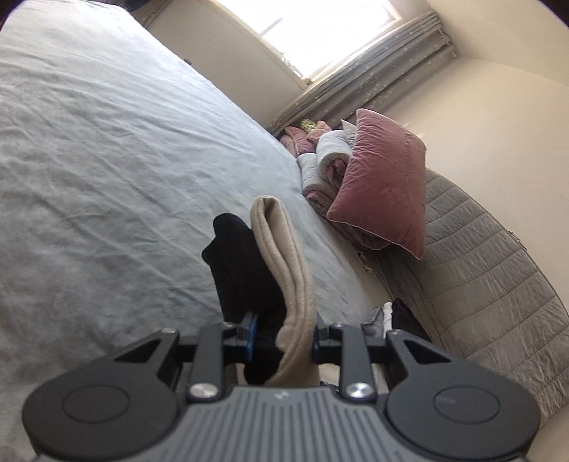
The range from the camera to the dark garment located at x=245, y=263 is 15.9 cm.
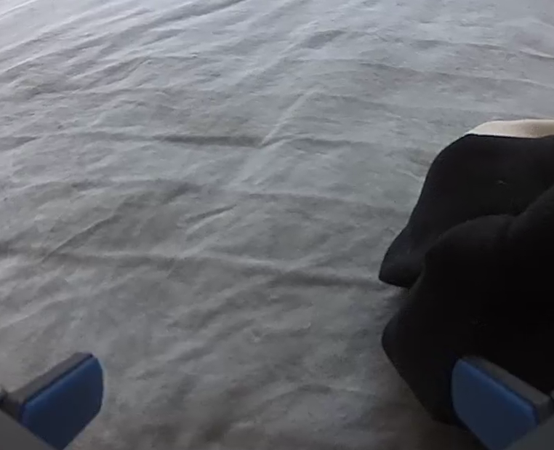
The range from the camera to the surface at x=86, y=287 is 27.2 cm.
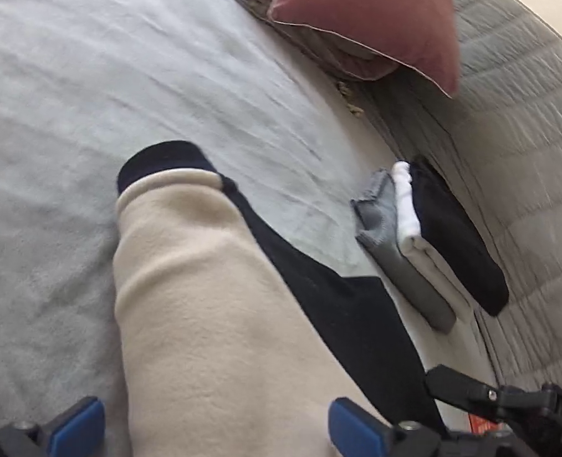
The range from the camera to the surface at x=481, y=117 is 90.1 cm.
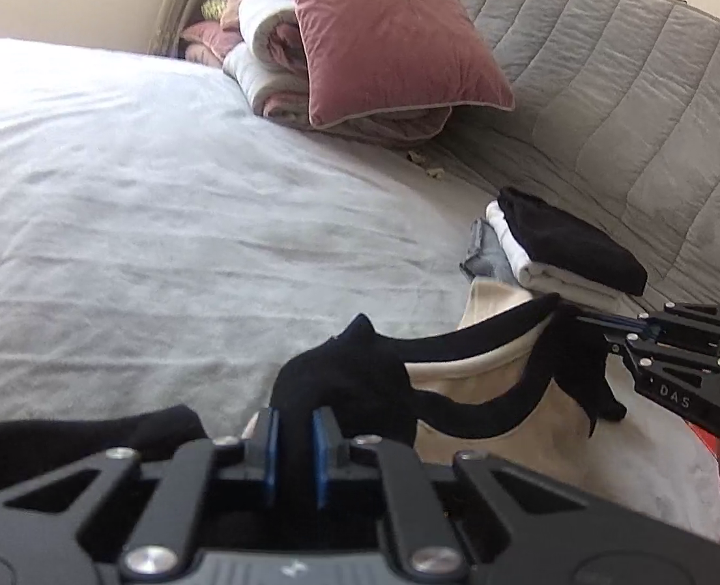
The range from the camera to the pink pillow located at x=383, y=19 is 83.1 cm.
